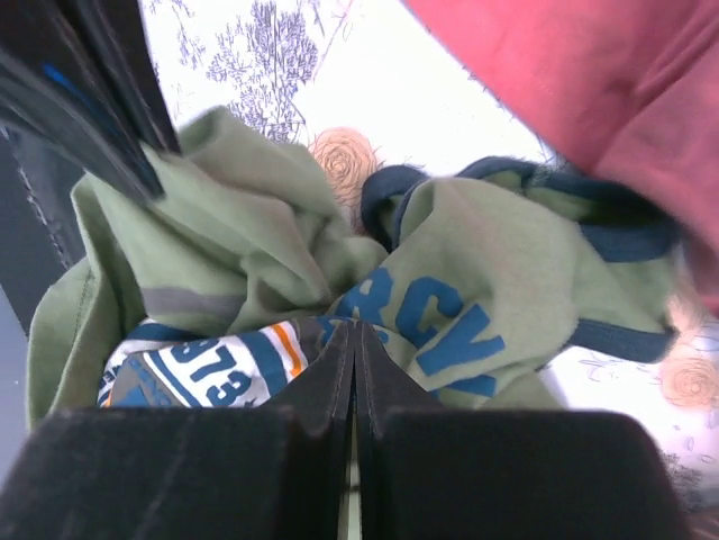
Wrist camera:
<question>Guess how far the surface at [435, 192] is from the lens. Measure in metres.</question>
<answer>0.156 metres, roughly.</answer>
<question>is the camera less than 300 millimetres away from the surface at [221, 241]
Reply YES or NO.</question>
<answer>YES</answer>
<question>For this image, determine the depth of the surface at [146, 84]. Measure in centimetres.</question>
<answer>It's roughly 10.3 centimetres from the lens.</answer>
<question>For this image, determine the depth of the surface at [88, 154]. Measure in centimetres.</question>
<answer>About 11.3 centimetres.</answer>
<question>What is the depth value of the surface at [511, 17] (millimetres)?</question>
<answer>Maybe 190 millimetres.</answer>
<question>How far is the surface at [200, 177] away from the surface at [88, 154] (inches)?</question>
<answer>They're about 1.1 inches apart.</answer>
